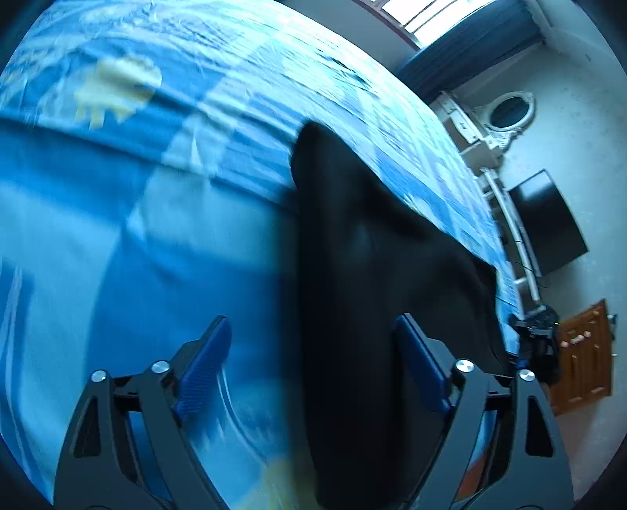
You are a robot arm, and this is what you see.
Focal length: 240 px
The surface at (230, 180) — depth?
Around 15.4 centimetres.

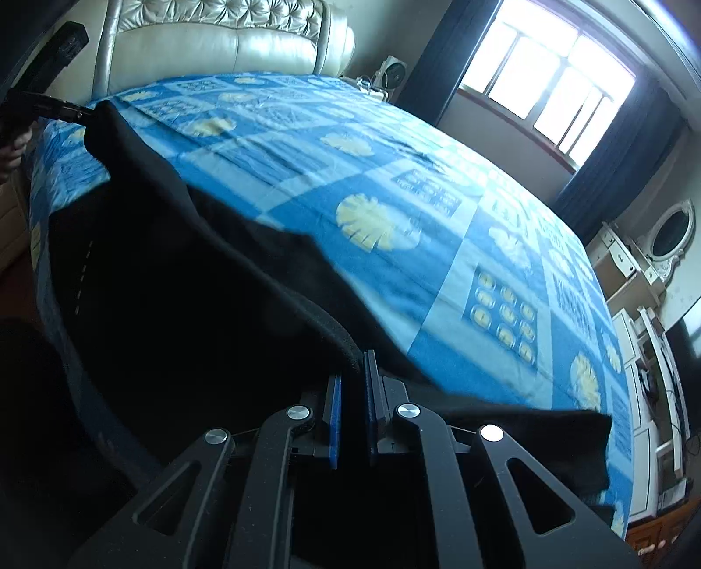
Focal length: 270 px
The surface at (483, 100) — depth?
Around 207.8 centimetres.

